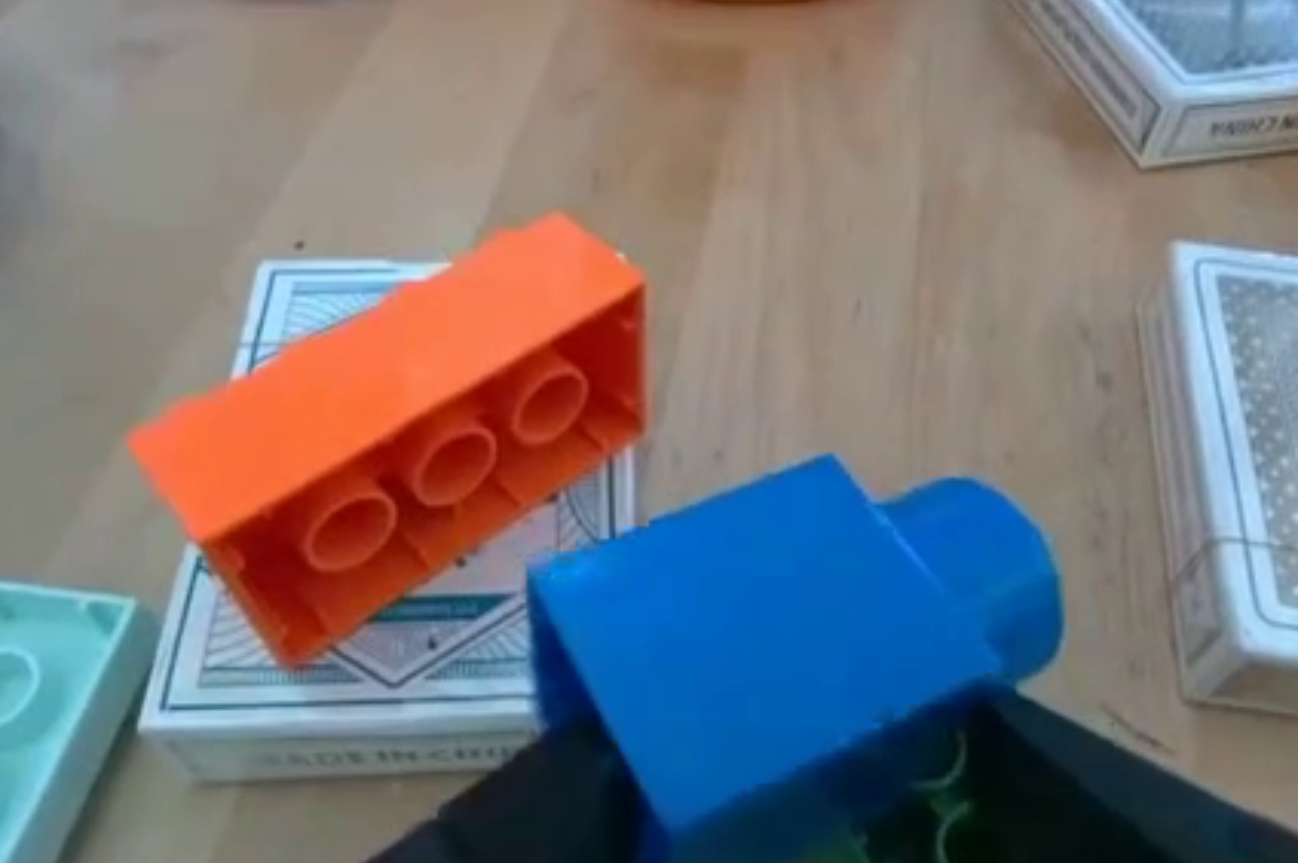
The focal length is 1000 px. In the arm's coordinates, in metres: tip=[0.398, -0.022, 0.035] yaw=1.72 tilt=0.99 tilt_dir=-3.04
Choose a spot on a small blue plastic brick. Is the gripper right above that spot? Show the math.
Small blue plastic brick: pixel (769, 635)
Going straight down, the gripper lands at: (797, 721)
Offset right in the picture ≈ -0.005 m
Offset up in the picture ≈ 0.001 m
Picture right, in the arm's axes = (cos(yaw), sin(yaw)) = (cos(1.72), sin(1.72)) = (-0.149, 0.989)
Picture up, in the arm's axes = (-sin(yaw), cos(yaw)) = (-0.989, -0.149)
Move = offset right × picture right + offset up × picture up = -0.005 × (-0.149, 0.989) + 0.001 × (-0.989, -0.149) = (0.000, -0.005) m
Goal = tip + move = (0.398, -0.022) + (0.000, -0.005) = (0.398, -0.027) m
Distance to move = √(0.000² + (-0.005)²) = 0.005 m
Lined up (within 0.02 m)? 0.005 < 0.02, so yes
